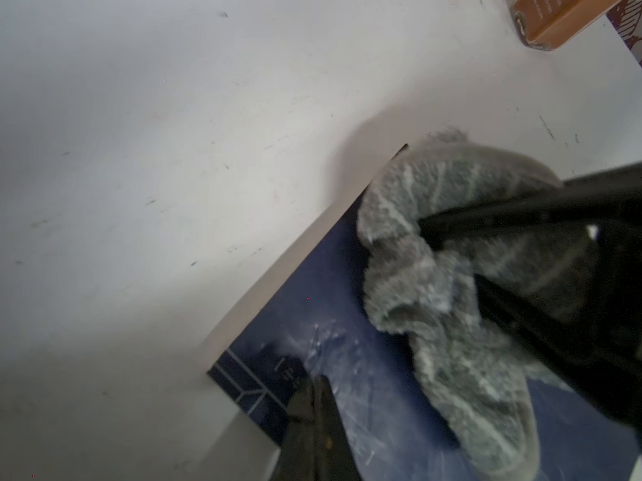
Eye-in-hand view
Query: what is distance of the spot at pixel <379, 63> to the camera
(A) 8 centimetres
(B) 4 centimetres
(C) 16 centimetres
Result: (C) 16 centimetres
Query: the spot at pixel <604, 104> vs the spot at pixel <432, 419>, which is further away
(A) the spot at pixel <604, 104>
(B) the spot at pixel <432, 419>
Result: (A) the spot at pixel <604, 104>
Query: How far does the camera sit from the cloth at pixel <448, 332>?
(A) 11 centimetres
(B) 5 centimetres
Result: (A) 11 centimetres
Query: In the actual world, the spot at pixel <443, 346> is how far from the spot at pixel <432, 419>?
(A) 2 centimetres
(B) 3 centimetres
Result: (B) 3 centimetres
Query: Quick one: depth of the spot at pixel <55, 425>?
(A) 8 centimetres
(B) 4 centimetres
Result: (A) 8 centimetres
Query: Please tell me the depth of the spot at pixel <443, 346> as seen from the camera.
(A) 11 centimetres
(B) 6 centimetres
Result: (A) 11 centimetres
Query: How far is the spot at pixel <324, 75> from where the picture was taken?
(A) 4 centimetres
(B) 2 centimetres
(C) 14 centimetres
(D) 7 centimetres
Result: (C) 14 centimetres
